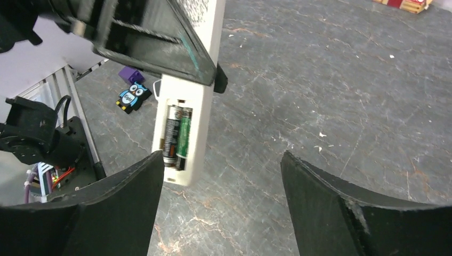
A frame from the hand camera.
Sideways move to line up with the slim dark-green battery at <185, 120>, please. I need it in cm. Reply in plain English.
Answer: The side offset from the fingertips to the slim dark-green battery at <185, 120> works out to 2.6 cm left.
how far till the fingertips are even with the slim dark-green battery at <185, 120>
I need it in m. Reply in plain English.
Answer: Along the gripper's pointing direction, the slim dark-green battery at <185, 120> lies ahead of the fingertips by 0.026 m.
